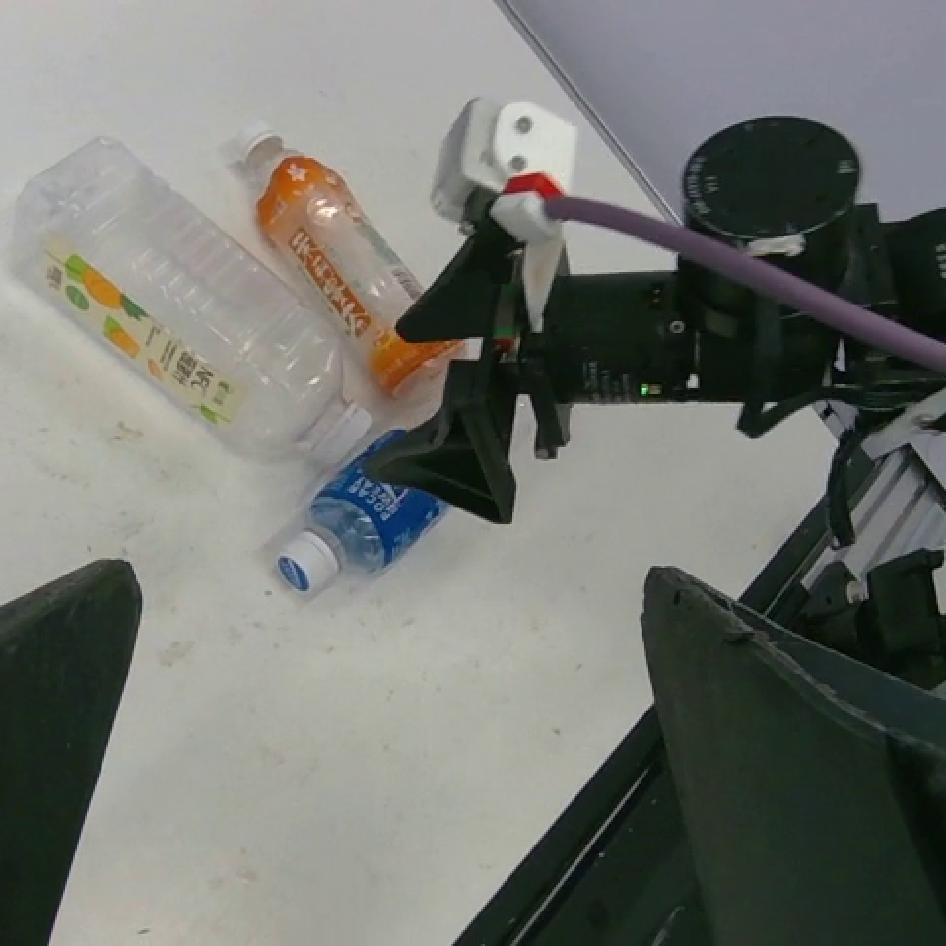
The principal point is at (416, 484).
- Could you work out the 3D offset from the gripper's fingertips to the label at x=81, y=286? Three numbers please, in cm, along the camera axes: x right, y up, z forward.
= (-18.4, 12.8, 33.1)
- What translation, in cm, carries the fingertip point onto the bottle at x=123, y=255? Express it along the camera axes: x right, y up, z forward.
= (-15.6, 14.2, 31.7)
